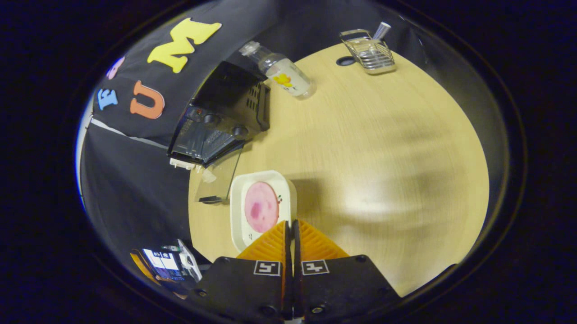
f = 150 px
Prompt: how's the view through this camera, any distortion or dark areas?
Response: it's a wide fisheye view with curved edges and black corners.

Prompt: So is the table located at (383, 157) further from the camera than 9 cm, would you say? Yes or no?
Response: Yes.

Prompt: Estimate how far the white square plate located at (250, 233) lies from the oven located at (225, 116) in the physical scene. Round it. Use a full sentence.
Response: The distance of the oven located at (225, 116) from the white square plate located at (250, 233) is about 24 cm.

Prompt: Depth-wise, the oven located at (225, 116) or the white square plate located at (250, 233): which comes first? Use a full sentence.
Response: The oven located at (225, 116) and the white square plate located at (250, 233) differ in depth, and the closer of them is the white square plate.

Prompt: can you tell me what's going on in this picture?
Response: a gripper with orange fingers is over a light wood table, next to a white tray holding something round and pink, with a black toaster oven, a clear bottle and a metal grater further away.

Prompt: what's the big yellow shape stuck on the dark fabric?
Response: it's a letter m.

